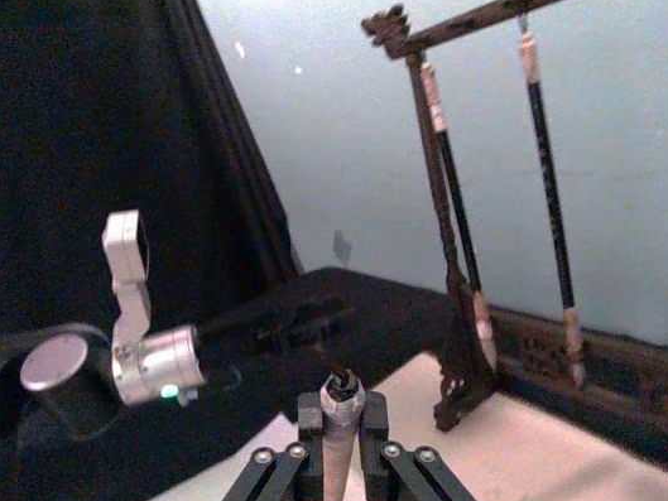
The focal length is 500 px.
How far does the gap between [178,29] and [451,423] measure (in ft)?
2.98

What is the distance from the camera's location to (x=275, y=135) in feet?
3.21

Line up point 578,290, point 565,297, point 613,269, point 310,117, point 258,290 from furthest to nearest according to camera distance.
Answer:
point 258,290 → point 310,117 → point 578,290 → point 613,269 → point 565,297

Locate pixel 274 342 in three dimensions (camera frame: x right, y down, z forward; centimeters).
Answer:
(-5.3, 8.2, 43.9)

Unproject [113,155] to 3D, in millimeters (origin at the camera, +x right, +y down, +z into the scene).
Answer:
(-416, -179, 920)

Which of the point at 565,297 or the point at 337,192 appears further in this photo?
the point at 337,192

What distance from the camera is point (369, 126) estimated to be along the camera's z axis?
73.4 centimetres

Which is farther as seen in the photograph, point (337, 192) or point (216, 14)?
point (216, 14)

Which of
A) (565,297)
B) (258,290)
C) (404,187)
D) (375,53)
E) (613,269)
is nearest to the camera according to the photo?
(565,297)

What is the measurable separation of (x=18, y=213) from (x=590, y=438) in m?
0.88

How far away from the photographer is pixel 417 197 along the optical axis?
714mm

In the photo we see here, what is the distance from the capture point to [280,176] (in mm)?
1039

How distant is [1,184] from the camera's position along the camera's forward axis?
2.650ft

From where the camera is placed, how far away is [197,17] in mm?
997

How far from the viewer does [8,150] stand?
813 mm

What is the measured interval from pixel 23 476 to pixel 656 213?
0.77 metres

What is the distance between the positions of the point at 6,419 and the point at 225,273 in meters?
0.64

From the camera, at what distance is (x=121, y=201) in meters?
0.93

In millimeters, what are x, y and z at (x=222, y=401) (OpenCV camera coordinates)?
(-143, 195, 633)

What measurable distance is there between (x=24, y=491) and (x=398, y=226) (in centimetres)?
60.7

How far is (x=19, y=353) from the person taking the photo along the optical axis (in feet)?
1.49

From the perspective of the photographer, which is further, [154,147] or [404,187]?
[154,147]

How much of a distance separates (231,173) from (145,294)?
67.4 cm
